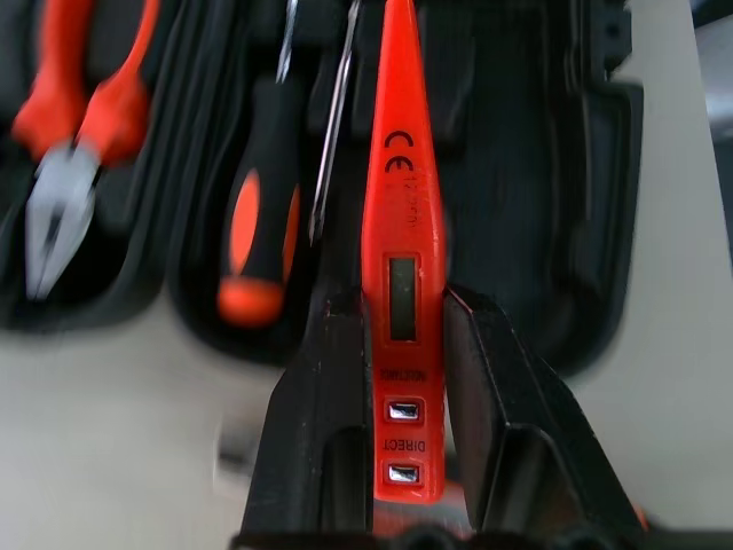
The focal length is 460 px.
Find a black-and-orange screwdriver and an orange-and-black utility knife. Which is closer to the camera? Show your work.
Black-and-orange screwdriver: at (263, 211), depth: about 14.3 cm
Orange-and-black utility knife: at (403, 232), depth: about 8.9 cm
Compare the depths: 8.9 < 14.3
Answer: orange-and-black utility knife
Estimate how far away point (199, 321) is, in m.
0.136
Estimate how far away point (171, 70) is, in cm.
15.3
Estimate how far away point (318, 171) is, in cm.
15.5
